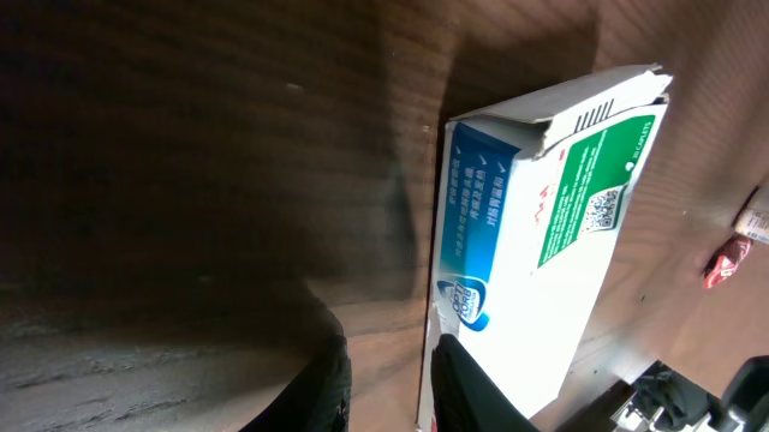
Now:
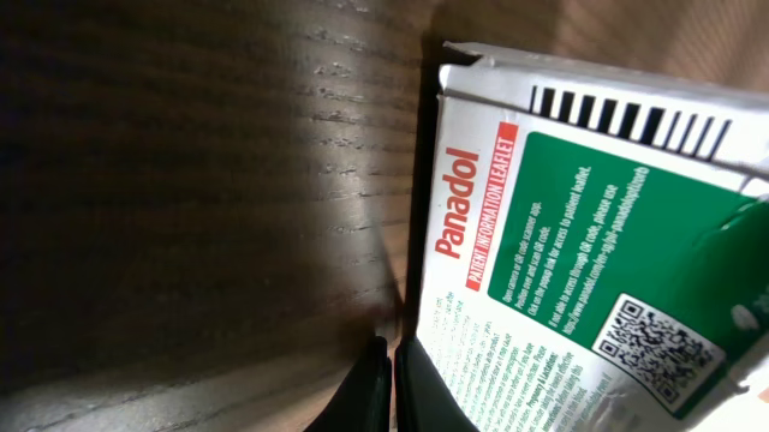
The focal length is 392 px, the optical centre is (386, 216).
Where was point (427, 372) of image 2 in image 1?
on the gripper
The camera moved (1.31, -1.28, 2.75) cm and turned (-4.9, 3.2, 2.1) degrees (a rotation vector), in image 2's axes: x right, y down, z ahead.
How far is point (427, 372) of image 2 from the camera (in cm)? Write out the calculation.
Same point in image 1: it moves with the camera, so can't triangulate
Estimated depth ≈ 7.2 cm
